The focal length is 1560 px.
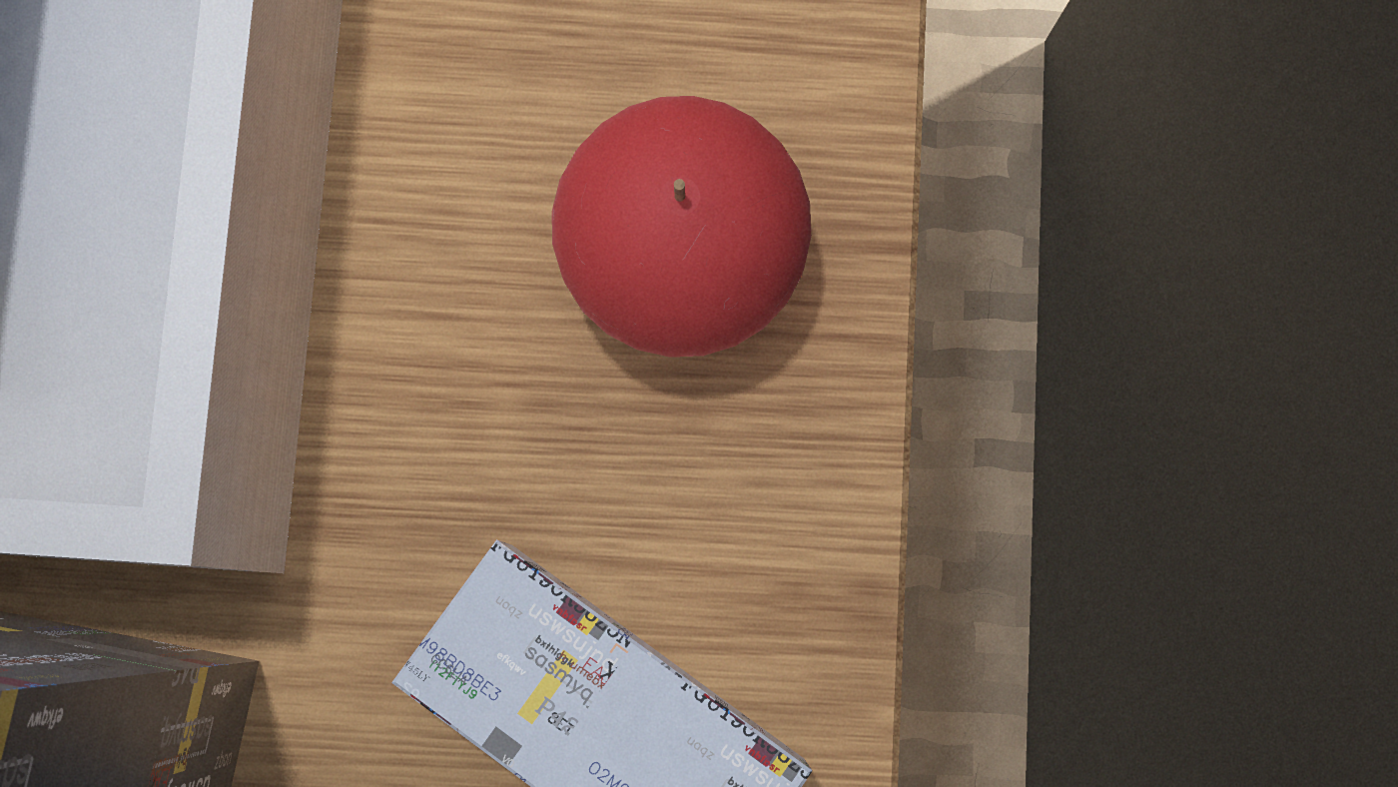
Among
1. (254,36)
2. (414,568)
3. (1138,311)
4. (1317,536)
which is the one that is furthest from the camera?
(1138,311)

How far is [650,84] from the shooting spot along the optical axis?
42.5cm

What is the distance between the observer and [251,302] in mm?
363

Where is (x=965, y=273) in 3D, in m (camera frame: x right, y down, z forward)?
(0.219, -0.099, 1.284)

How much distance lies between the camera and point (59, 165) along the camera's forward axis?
0.419 m

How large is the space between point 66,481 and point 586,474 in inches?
5.34

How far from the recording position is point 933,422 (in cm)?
126.7

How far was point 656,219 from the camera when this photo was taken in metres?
0.360

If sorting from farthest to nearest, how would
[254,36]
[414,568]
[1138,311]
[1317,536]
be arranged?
[1138,311] → [1317,536] → [414,568] → [254,36]

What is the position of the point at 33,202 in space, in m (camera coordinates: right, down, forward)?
(-0.178, -0.051, 0.418)

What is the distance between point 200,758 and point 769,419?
16.4 cm

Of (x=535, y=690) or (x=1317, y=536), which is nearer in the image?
(x=535, y=690)

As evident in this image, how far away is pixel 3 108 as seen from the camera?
16.59 inches

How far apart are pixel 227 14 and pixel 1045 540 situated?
95.4cm

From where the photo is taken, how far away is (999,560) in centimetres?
125.2

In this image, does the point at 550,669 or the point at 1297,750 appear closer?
the point at 550,669

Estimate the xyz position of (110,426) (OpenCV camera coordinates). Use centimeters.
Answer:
(-15.4, 0.9, 41.0)

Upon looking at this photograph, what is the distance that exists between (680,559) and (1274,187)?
1.506 feet

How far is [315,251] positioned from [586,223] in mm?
91

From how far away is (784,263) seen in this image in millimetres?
372

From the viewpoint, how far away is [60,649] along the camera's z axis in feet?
1.106

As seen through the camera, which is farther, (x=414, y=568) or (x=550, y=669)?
(x=414, y=568)

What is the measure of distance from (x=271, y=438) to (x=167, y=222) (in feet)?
0.242
